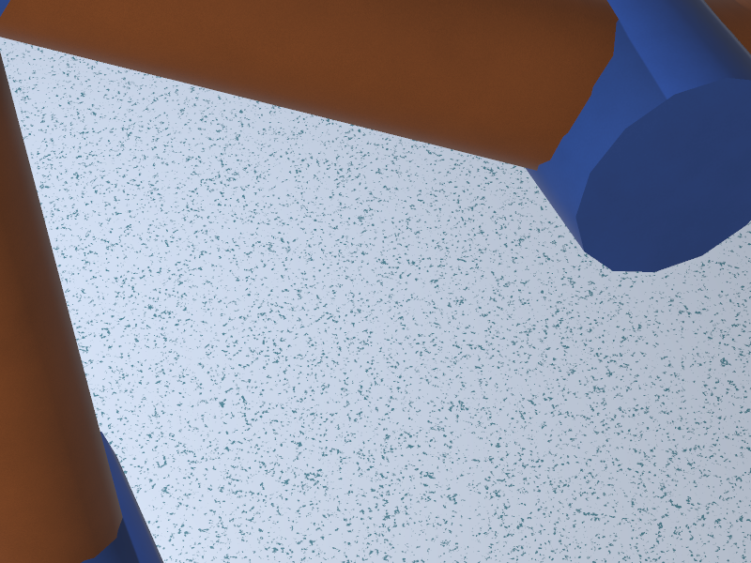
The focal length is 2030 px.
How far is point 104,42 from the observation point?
2.410 ft

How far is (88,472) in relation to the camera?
3.049ft

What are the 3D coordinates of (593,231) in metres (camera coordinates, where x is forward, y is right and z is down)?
(0.839, 0.090, -0.021)

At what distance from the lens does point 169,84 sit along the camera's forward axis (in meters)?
1.529

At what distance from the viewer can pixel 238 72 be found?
761 mm

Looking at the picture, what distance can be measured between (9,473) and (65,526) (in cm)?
5.4

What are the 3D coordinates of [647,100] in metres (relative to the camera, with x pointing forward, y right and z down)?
(0.805, 0.108, -0.072)

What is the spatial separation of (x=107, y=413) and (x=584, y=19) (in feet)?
1.920

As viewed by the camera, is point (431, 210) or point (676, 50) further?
point (431, 210)

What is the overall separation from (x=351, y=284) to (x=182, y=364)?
0.431 ft

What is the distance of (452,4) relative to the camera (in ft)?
2.572

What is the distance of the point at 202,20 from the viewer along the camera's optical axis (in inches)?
29.00

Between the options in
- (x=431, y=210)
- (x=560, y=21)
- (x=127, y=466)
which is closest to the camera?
(x=560, y=21)

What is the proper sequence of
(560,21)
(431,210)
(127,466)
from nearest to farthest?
(560,21) < (127,466) < (431,210)

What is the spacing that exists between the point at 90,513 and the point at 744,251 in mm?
613

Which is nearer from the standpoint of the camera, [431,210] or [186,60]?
[186,60]

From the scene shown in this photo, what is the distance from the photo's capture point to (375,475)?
1.273m

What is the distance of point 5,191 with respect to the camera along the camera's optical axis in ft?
2.589

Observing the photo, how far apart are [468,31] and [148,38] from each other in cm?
13.0

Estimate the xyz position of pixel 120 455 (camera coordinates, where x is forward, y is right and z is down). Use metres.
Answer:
(1.287, -0.162, 0.110)

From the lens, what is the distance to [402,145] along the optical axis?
147.9cm

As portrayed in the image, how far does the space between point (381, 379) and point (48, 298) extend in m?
0.504
